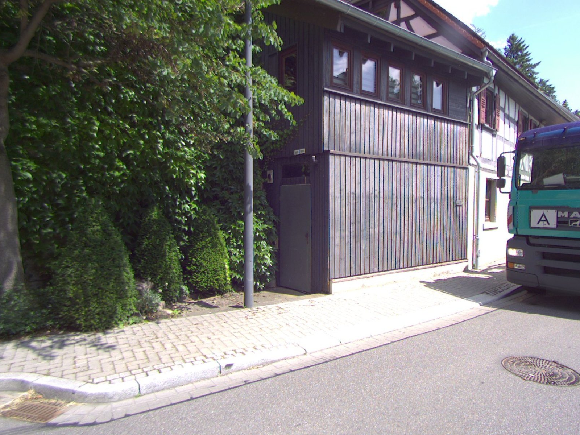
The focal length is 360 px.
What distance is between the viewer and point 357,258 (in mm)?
6859

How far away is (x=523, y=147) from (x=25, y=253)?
338 inches

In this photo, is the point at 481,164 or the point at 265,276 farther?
the point at 481,164

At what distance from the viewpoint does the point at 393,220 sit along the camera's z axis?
7341 mm

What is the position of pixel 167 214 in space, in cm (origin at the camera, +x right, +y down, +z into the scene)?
(-227, -6, 686)

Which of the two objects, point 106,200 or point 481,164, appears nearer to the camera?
point 106,200

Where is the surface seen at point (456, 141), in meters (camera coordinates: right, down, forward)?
(4.15, -1.84, 8.66)

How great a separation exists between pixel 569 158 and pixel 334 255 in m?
5.31

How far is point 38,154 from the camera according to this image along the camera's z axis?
18.9ft

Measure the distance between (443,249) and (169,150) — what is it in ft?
21.0

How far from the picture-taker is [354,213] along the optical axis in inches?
266

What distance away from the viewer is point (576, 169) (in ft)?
22.1

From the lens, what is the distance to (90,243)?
14.9 ft

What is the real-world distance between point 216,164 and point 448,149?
549cm

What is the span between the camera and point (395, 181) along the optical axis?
735cm

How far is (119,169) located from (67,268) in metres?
2.36

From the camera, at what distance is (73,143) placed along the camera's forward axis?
20.0ft

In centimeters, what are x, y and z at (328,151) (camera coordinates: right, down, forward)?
(70, -113, 635)

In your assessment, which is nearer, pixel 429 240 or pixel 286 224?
pixel 286 224

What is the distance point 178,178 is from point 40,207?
214 centimetres

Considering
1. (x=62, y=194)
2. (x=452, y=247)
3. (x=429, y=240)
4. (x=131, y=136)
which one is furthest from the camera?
(x=452, y=247)

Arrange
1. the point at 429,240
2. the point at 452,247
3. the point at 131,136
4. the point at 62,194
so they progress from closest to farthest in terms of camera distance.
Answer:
the point at 62,194 < the point at 131,136 < the point at 429,240 < the point at 452,247

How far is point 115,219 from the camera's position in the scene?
6.29 m
